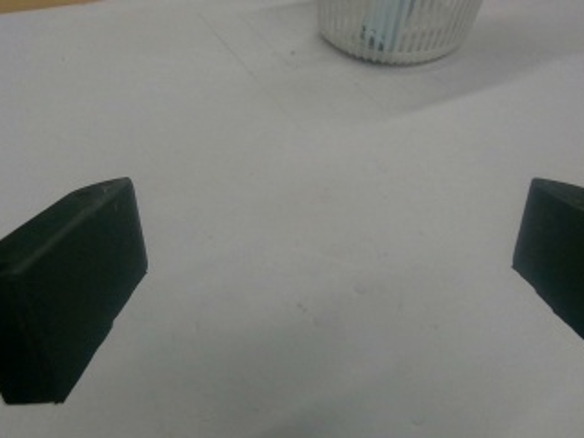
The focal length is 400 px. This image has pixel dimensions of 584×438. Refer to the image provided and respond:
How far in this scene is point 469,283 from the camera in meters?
0.175

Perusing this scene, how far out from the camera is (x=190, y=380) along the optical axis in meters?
0.145

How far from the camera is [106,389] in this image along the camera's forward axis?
141 mm

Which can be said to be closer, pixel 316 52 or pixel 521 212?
pixel 521 212

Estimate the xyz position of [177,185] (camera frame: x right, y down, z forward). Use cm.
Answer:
(-5.8, -1.7, 20.6)

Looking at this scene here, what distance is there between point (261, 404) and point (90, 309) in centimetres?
8.8

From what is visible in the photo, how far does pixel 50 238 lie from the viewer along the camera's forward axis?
0.065 metres

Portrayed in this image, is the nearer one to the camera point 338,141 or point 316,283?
point 316,283

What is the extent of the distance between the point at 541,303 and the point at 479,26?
0.281m

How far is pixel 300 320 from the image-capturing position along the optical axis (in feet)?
0.528

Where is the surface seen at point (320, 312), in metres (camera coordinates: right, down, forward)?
(0.012, 0.039, 0.164)

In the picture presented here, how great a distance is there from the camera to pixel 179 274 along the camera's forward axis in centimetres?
17.2

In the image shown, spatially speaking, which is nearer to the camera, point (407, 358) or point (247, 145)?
point (407, 358)

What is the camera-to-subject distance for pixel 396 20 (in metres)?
0.262

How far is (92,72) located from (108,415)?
22.3 centimetres

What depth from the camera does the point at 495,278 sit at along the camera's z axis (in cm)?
17.8

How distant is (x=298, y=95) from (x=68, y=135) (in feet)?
0.456

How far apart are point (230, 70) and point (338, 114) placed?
8.6 centimetres

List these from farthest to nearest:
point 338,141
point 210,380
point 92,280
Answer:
point 338,141
point 210,380
point 92,280

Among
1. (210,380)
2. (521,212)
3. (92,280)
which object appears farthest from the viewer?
(521,212)

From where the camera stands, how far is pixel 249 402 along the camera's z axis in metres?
0.140

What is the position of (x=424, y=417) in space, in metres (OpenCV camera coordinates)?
(0.047, 0.071, 0.139)

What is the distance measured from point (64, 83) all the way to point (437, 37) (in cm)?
25.6
